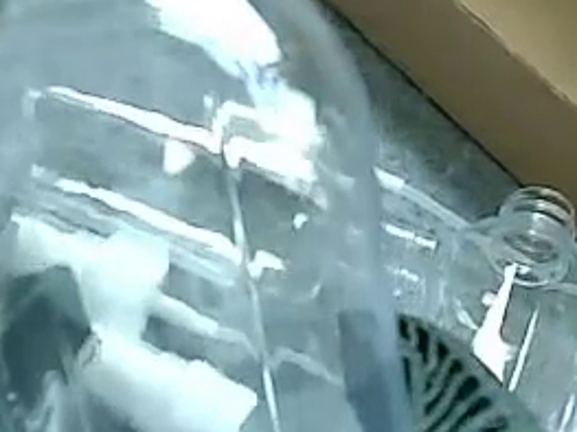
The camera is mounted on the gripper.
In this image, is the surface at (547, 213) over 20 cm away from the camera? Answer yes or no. Yes
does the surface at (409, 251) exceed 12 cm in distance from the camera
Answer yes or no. Yes
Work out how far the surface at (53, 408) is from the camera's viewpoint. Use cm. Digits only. 10.7
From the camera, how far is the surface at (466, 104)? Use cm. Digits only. 28.9
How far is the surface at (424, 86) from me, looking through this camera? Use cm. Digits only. 30.0
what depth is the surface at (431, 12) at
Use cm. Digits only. 28.2
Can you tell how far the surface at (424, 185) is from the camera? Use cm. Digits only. 28.3
